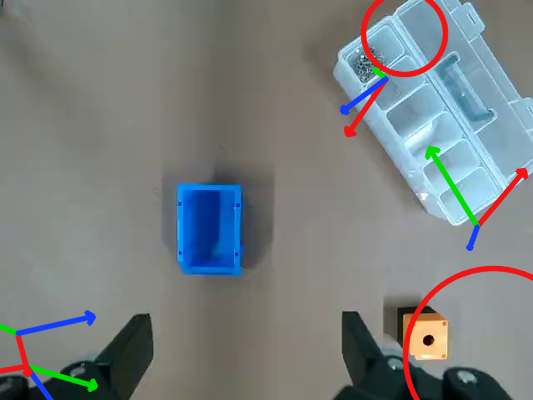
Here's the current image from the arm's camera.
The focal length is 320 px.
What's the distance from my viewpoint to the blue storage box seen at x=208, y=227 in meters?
0.651 metres.
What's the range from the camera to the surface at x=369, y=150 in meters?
0.632 metres.
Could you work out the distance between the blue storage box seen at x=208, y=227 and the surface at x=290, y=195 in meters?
0.176 metres.
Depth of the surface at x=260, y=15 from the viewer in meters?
0.612 metres.
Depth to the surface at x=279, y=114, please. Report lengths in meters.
0.629 metres.
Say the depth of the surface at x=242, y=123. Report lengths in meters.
0.632 metres.
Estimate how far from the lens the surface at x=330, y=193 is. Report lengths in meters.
0.641 metres.
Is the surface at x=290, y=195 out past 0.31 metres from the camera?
Yes.
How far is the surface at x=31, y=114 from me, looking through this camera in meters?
0.639 metres.
